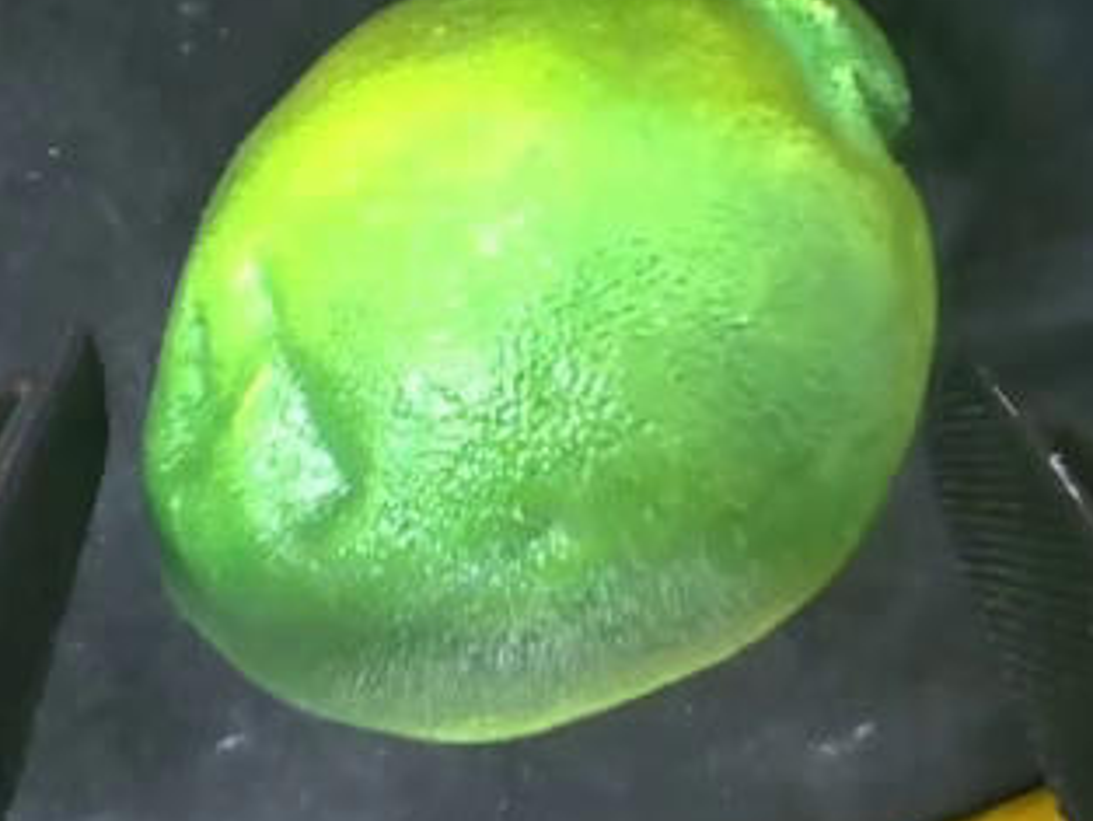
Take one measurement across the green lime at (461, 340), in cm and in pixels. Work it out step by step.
Physical size: about 6.1 cm
Edge pixels: (165, 340), (934, 340)
Size in pixels = 934 - 165 = 769 px
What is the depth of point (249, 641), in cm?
9.7
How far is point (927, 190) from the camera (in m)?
0.12
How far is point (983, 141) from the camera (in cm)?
12.0
